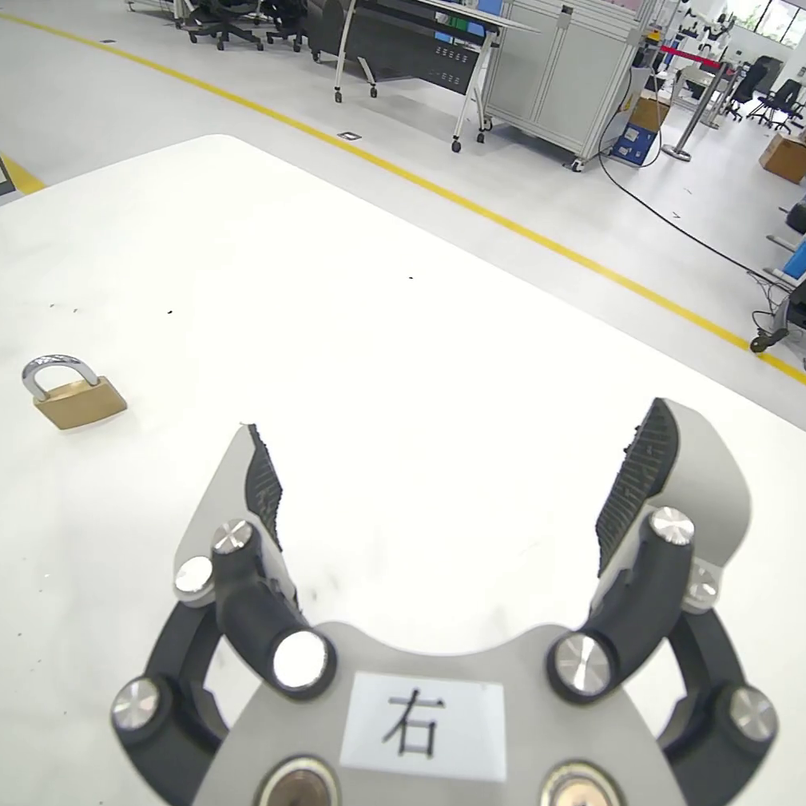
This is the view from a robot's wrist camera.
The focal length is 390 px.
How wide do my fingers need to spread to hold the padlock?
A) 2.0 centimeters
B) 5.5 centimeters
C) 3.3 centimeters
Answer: B
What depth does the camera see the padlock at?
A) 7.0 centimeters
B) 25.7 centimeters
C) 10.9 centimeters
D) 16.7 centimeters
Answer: B
